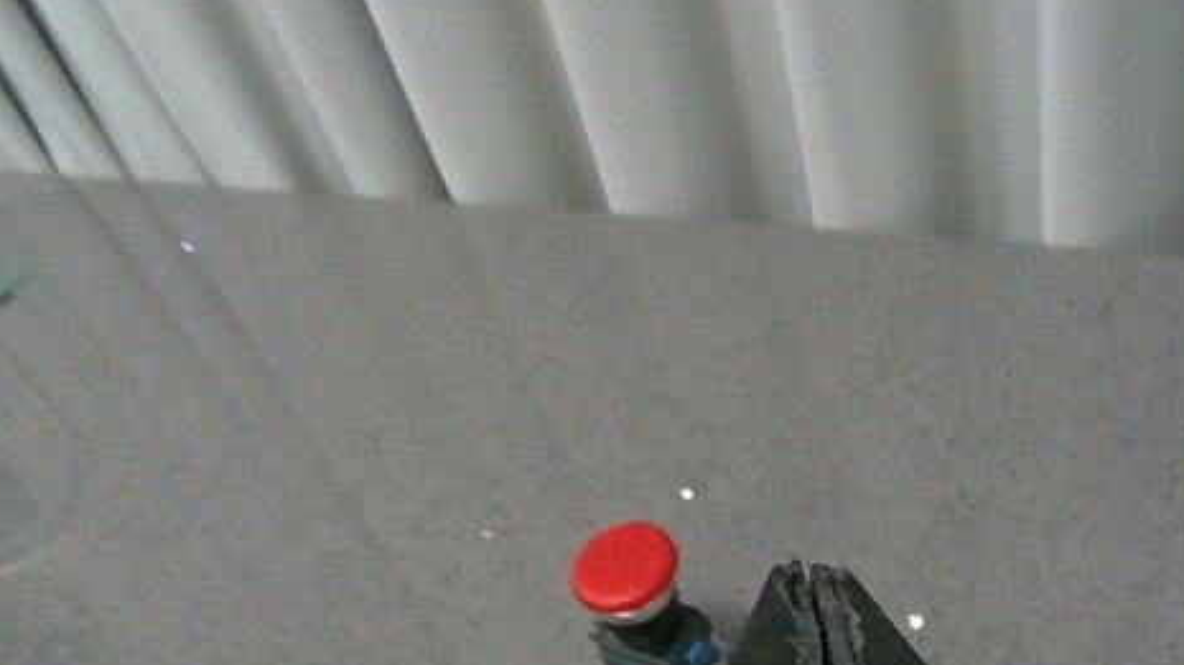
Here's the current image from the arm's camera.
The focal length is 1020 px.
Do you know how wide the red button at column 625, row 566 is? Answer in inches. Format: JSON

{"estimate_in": 1.4}

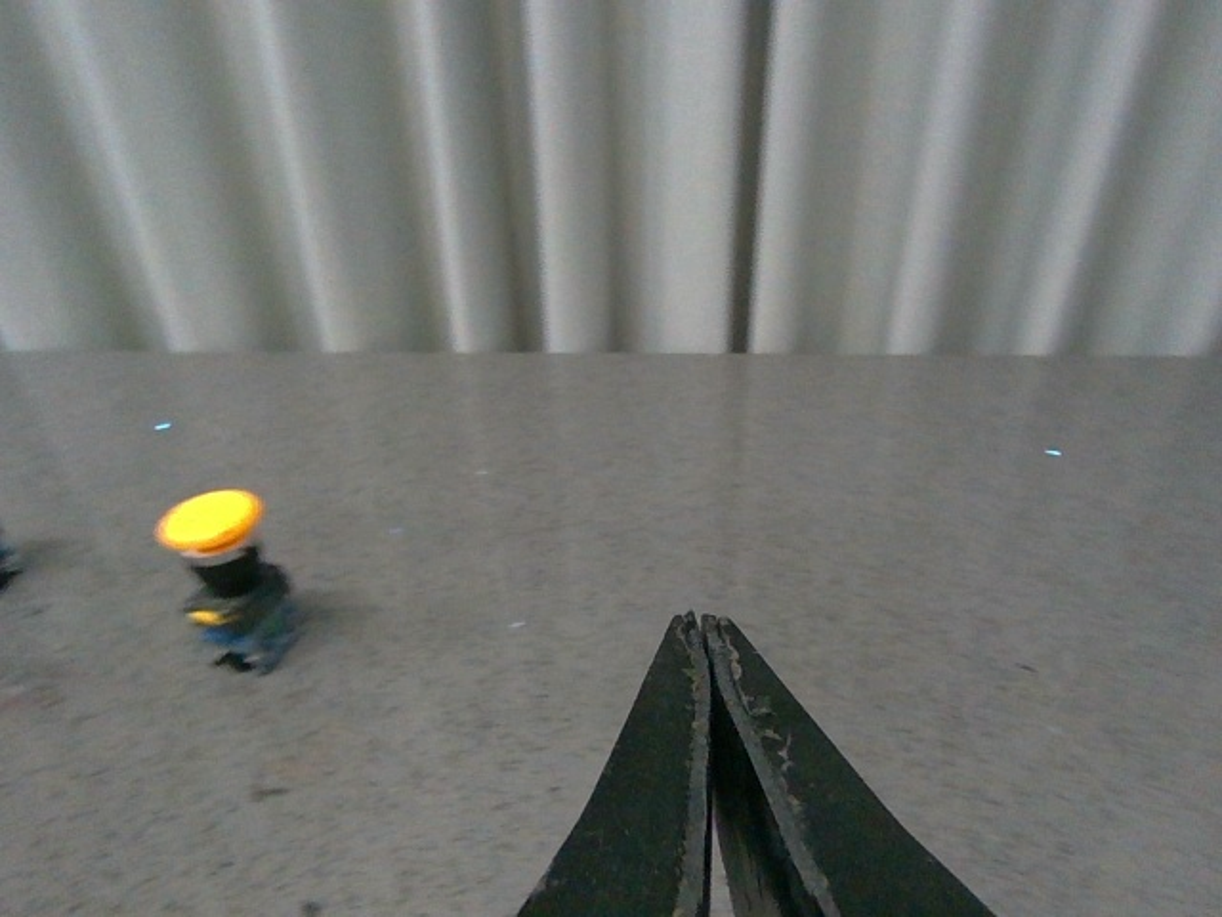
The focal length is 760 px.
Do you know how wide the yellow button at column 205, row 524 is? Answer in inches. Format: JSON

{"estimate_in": 1.5}

